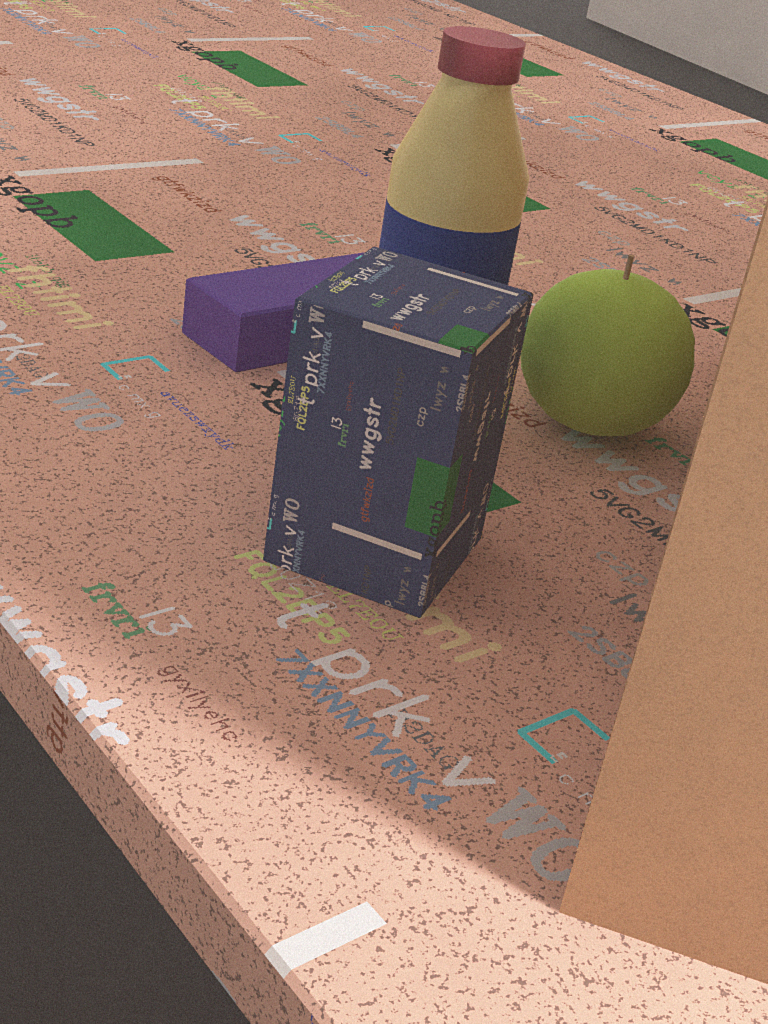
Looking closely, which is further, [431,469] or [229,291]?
[229,291]

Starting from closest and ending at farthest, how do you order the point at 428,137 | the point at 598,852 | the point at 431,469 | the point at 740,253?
the point at 598,852
the point at 431,469
the point at 428,137
the point at 740,253

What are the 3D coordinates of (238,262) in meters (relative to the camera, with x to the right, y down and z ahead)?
(-0.074, -0.126, 0.709)

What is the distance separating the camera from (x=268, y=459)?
538mm

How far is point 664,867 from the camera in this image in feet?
1.118

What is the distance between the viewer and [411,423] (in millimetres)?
430

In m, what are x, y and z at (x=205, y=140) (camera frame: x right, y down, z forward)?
(-0.112, -0.233, 0.877)

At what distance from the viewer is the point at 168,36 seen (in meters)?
1.096

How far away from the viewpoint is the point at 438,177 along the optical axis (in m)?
0.505

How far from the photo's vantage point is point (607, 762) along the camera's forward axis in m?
0.332

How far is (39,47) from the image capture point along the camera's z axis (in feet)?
3.315

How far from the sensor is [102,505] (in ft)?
1.615

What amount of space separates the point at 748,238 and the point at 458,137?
420mm

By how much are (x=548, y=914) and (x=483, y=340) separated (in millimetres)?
167

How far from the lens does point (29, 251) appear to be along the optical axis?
68.1 cm

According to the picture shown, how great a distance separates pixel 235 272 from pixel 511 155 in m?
0.161

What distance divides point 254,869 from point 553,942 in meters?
0.077

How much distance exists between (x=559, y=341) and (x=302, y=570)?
16.1 centimetres

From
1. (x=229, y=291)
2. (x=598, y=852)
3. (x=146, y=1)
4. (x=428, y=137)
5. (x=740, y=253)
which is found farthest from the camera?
(x=146, y=1)

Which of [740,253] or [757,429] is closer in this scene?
[757,429]

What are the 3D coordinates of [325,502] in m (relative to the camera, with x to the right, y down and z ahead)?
(-0.019, -0.003, 0.456)

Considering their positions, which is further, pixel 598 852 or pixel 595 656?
pixel 595 656

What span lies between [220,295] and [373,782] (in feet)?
0.905
